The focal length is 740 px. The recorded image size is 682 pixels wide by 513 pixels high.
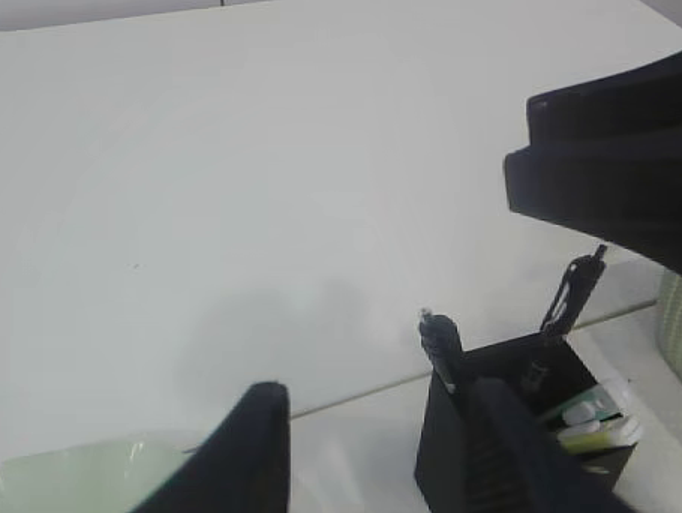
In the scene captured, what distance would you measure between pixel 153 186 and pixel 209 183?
0.047 meters

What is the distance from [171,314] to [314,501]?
179mm

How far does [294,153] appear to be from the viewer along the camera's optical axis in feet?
2.234

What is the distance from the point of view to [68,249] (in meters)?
0.579

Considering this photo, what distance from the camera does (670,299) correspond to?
479 mm

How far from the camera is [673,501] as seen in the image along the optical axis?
435 mm

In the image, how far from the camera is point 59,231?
0.593 m

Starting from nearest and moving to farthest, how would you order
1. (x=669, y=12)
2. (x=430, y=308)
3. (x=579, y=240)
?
(x=430, y=308) < (x=579, y=240) < (x=669, y=12)

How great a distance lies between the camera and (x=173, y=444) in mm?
455

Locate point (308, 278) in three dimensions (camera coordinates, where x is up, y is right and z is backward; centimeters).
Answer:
(-1.7, -2.5, -56.4)

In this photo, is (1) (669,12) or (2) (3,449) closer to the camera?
(2) (3,449)

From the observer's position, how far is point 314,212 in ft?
2.039

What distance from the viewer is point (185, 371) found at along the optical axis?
19.55 inches

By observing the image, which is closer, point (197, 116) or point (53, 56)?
point (197, 116)

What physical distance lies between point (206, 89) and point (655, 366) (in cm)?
50.1

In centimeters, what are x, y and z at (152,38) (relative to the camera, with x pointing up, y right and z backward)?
(24.6, -21.2, -83.5)

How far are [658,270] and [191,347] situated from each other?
0.365 m

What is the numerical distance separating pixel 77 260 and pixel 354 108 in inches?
12.33

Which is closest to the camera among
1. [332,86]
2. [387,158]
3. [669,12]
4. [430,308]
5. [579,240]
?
[430,308]

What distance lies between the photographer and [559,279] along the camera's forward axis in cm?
57.0

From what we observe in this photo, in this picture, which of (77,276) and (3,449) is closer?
(3,449)

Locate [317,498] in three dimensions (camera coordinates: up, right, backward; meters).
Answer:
(-0.140, -0.014, -0.431)

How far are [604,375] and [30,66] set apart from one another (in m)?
0.638
